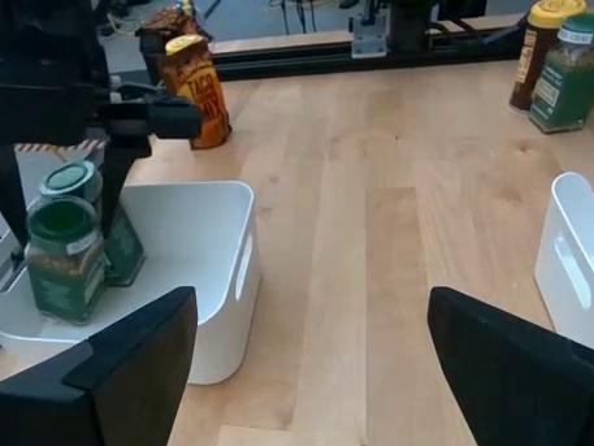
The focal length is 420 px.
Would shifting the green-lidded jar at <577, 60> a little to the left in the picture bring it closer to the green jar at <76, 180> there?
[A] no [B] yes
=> B
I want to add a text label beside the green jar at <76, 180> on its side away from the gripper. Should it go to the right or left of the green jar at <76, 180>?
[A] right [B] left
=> B
